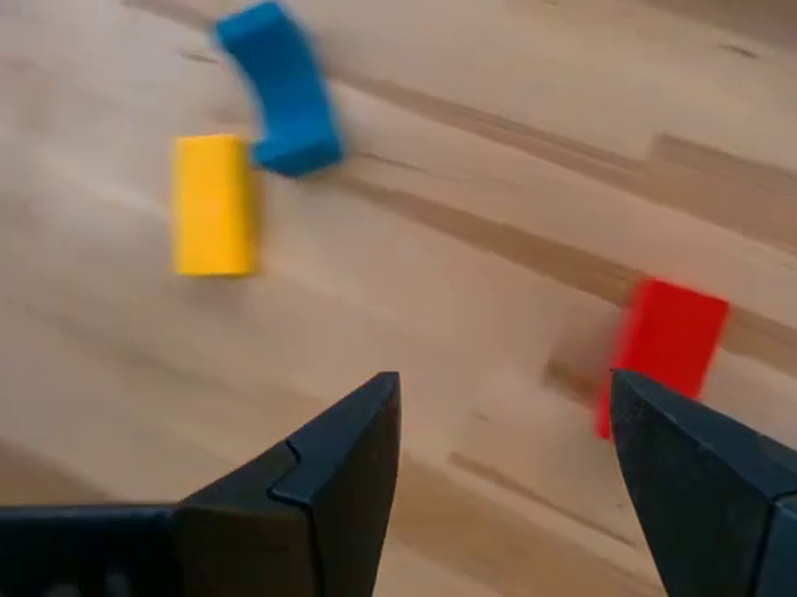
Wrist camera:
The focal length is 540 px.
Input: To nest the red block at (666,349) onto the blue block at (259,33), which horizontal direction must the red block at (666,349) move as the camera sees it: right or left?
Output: left
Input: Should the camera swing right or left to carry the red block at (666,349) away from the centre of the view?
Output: left
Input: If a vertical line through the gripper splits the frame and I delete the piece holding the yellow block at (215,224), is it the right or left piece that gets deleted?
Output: left
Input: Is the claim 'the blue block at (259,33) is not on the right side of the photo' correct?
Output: yes
